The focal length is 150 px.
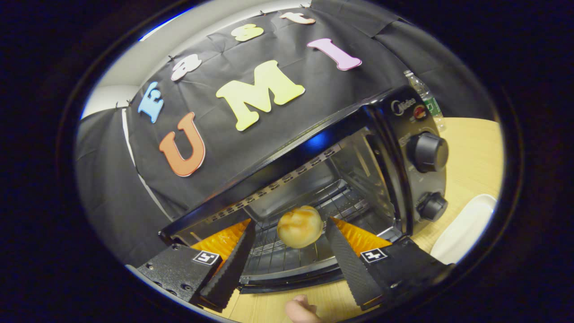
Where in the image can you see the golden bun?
(299,226)

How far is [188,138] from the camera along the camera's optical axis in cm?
56.9

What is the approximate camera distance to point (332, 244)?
0.116 metres

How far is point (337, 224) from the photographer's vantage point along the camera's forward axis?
0.416 ft

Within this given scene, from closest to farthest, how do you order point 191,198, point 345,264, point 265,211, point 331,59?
point 345,264 → point 265,211 → point 331,59 → point 191,198

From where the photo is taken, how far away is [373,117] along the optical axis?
75mm

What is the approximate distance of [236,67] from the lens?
0.523 meters

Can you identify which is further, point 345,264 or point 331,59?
point 331,59

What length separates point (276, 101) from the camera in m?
0.536

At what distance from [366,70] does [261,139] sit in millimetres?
659

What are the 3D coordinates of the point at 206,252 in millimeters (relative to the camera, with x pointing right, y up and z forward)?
(-56, -68, 67)

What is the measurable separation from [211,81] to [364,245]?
0.842 metres

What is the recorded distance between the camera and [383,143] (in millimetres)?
82

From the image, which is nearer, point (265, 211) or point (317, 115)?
point (265, 211)

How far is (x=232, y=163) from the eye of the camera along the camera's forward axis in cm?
57.8

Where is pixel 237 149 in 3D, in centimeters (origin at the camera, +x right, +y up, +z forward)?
(-20.9, 7.2, 57.0)

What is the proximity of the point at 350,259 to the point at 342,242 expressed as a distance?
0.088ft

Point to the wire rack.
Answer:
[287,251]

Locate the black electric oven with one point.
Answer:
(314, 179)

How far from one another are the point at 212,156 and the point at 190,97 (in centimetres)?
40.2
